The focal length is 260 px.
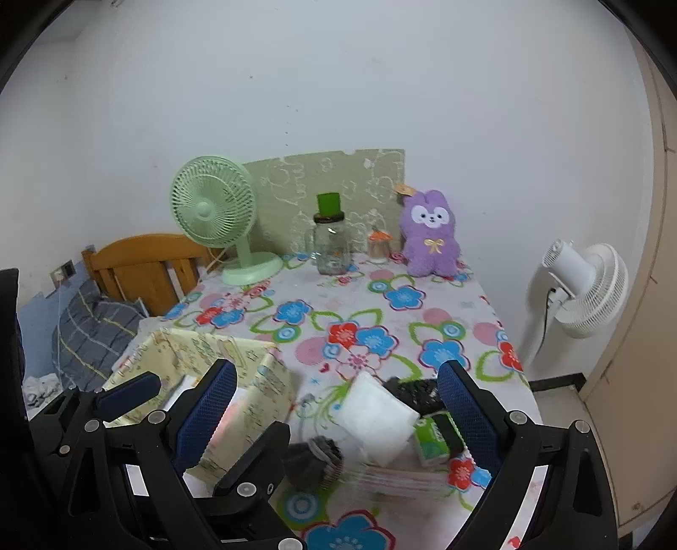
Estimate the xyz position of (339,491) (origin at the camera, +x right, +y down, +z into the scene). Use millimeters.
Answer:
(3, 206, 208)

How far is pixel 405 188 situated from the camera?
61.5 centimetres

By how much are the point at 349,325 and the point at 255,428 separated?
0.266 meters

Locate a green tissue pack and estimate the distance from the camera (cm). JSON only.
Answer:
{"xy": [432, 440], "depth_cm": 22.6}

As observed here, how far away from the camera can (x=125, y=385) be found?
118 millimetres

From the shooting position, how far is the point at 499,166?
545mm

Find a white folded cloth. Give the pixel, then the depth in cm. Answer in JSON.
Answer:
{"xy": [375, 417], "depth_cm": 23.9}

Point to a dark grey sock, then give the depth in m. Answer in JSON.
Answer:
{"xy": [315, 459], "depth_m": 0.216}

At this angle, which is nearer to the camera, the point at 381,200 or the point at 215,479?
the point at 215,479

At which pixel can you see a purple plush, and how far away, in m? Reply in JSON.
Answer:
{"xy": [430, 235], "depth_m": 0.556}

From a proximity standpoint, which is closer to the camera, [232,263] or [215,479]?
[215,479]

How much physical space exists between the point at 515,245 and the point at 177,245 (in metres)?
1.090

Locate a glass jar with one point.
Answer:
(332,246)

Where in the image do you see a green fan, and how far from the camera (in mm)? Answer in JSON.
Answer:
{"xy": [214, 212], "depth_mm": 487}

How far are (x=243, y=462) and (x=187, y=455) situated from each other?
0.024 meters

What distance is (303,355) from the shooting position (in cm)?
39.6

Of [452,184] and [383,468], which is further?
[452,184]

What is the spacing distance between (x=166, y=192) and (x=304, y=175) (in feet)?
1.634

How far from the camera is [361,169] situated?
624 mm

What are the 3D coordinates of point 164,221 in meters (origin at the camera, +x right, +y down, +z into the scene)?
(-0.616, -0.247, 0.766)

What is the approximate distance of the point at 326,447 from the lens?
22.6cm

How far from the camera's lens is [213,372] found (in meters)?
0.097

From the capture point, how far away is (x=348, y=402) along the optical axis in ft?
0.890
